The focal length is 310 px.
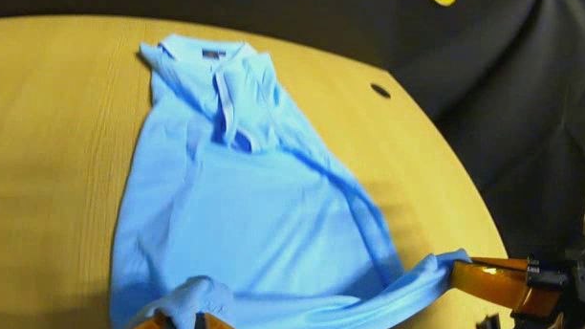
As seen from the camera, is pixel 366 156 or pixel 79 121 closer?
pixel 79 121

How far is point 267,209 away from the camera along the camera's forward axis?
0.917ft

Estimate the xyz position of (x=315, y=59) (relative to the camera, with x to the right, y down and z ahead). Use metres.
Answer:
(0.065, -0.257, 0.641)

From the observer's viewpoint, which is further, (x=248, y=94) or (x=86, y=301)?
(x=248, y=94)

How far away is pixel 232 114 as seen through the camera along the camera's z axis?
328mm

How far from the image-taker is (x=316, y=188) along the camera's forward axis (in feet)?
1.083

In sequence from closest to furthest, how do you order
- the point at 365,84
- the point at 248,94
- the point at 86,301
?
1. the point at 86,301
2. the point at 248,94
3. the point at 365,84

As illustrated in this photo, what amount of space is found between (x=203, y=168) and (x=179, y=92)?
129mm

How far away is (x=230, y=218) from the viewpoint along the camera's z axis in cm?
25.4

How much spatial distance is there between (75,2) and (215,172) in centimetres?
46.2

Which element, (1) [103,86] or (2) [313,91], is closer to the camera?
(1) [103,86]

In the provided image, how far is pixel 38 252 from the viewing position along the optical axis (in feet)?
0.510

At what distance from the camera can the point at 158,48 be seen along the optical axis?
41.1 centimetres

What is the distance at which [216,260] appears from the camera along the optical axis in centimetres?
22.1

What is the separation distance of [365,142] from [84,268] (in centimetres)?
42.0

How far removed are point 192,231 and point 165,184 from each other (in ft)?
0.178

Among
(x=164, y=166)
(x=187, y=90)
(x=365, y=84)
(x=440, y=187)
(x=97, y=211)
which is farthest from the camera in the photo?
(x=365, y=84)

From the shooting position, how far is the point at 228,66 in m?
0.445

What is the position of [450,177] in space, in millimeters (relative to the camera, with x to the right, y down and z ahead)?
(324, 22, 556)

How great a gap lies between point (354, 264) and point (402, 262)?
0.274 ft

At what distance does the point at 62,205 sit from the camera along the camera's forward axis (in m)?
0.191

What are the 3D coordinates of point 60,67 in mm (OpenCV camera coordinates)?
(-294, -159, 303)

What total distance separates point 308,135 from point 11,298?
36.4 cm
